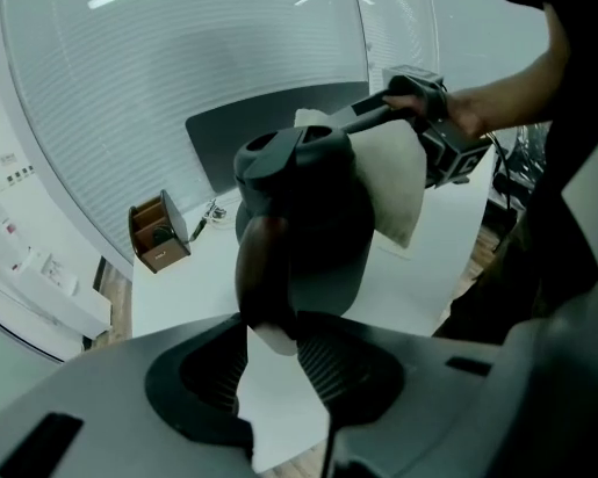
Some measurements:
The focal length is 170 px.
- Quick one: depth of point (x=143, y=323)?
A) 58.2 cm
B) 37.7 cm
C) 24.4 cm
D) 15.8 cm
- C
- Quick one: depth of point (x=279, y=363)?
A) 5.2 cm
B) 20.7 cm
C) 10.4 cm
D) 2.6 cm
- B
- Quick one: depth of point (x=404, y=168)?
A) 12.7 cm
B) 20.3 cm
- A
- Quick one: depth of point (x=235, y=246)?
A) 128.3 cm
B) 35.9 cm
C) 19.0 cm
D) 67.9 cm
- B
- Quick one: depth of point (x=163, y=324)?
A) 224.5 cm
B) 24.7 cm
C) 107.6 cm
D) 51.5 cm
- B
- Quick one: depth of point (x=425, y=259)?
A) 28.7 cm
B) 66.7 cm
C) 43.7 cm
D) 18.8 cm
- A
